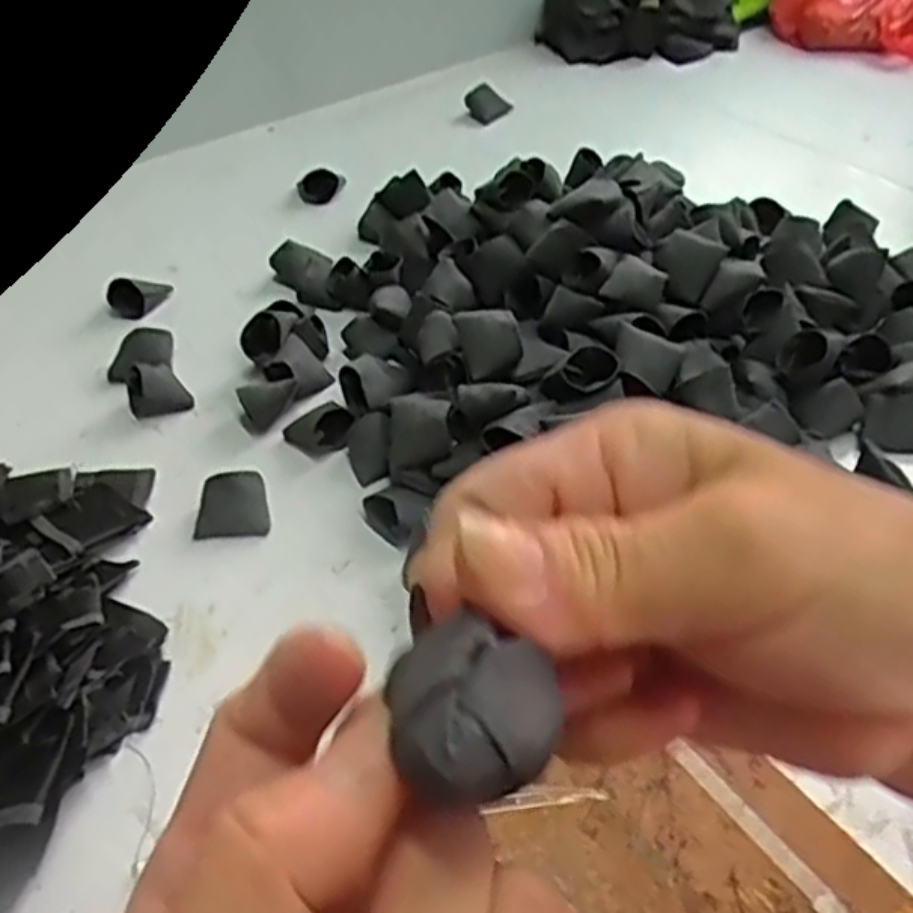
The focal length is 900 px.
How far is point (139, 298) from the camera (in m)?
0.659
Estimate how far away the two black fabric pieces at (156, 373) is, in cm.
59.9
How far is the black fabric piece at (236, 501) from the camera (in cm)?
51.3
